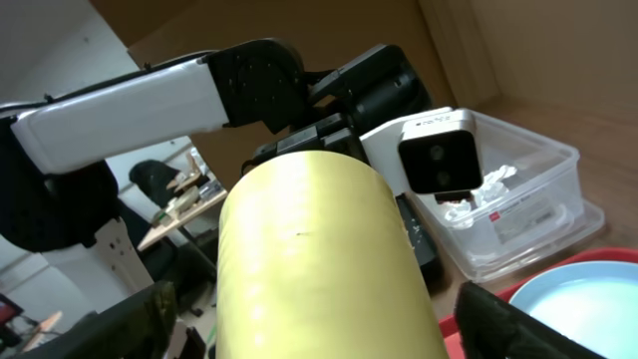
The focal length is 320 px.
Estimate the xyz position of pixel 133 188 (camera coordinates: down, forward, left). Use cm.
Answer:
(7.9, 242.2, 137.6)

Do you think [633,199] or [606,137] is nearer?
[633,199]

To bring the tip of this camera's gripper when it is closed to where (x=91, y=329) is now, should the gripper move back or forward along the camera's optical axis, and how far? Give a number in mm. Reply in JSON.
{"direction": "back", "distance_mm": 31}

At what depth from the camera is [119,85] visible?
0.25m

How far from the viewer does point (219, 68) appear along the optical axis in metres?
0.24

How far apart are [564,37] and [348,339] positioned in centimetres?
67.2

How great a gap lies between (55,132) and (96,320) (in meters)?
0.27

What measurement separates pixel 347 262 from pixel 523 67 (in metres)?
0.77

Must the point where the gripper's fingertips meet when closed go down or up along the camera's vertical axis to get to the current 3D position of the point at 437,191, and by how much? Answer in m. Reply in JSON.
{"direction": "up", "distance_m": 0.027}

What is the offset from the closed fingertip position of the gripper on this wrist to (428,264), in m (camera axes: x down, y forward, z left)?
(0.087, 0.360, -0.159)

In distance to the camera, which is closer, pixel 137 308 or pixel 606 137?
pixel 137 308

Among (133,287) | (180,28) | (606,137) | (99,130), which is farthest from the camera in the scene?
(180,28)

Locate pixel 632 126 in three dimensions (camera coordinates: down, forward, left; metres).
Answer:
(-0.082, 0.500, -0.494)

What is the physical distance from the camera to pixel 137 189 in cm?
242.3

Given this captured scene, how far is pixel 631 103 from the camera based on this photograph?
0.49 meters

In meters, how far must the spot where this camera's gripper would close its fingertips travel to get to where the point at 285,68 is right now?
0.18

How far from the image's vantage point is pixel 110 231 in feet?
1.09

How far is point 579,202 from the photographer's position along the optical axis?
16.11 inches

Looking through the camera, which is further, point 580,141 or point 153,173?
point 153,173

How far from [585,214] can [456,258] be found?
170 mm

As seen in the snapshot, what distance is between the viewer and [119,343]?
0.07 m

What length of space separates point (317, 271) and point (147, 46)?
807mm

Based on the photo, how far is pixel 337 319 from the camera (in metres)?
0.09

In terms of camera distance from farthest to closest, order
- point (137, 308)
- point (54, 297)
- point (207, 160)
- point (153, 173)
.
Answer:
point (54, 297) > point (153, 173) > point (207, 160) > point (137, 308)

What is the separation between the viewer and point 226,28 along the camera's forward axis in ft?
2.38

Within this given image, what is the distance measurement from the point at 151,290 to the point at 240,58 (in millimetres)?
191

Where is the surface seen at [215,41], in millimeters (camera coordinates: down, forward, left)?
(-313, 735, 228)
